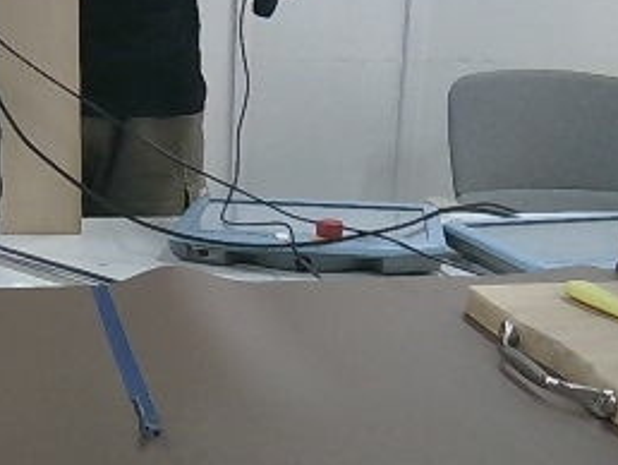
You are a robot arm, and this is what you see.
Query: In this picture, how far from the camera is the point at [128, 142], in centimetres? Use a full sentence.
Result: The point at [128, 142] sits 164.0 centimetres from the camera.
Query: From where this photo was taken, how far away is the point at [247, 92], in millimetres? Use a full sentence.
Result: From the lens, the point at [247, 92] is about 2693 millimetres away.
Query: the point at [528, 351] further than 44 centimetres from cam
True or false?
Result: True
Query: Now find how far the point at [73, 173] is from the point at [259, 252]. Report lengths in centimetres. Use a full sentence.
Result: The vector from the point at [259, 252] to the point at [73, 173] has a length of 25.7 centimetres.
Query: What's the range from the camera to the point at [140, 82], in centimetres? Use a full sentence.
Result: Along the camera's viewing axis, the point at [140, 82] is 163.8 centimetres out.
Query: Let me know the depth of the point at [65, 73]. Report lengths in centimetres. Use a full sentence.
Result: From the viewpoint of this photo, the point at [65, 73] is 125.7 centimetres away.
